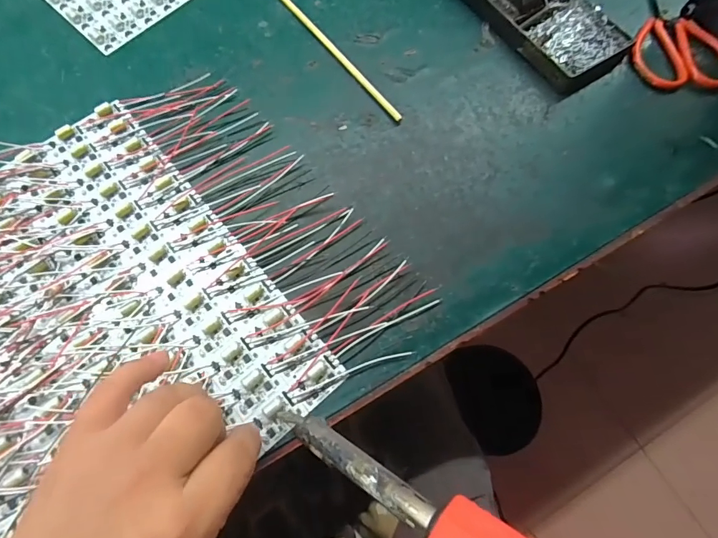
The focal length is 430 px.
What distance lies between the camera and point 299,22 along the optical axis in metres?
0.379

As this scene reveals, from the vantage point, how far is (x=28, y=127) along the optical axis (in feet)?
1.040

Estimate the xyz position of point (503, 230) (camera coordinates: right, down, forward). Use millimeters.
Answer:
(106, -29, 333)

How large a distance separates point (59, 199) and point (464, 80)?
345mm

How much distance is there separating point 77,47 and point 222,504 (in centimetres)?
39.2

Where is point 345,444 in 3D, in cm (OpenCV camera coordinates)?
(-0.8, 8.7, 22.2)

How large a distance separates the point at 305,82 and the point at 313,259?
0.163 m

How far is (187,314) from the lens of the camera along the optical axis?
285 millimetres

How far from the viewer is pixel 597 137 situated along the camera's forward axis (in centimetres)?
36.6

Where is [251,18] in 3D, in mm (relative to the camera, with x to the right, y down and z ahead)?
(-101, -234, 376)

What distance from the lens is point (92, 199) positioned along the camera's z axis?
302 mm

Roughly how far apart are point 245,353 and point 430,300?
131 mm

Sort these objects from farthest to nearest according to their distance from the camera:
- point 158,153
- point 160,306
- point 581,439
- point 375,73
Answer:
point 581,439
point 375,73
point 158,153
point 160,306

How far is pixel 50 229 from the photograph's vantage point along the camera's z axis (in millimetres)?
290

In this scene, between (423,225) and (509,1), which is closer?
(423,225)

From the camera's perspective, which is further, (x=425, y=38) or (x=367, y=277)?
(x=425, y=38)

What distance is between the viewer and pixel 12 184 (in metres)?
0.297

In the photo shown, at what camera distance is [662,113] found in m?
0.386

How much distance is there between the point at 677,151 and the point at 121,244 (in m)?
0.441

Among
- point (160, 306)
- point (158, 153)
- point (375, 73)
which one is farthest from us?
point (375, 73)

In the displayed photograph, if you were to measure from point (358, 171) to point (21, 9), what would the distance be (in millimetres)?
361

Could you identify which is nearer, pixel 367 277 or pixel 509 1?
pixel 367 277

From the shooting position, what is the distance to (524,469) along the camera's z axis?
1.208m
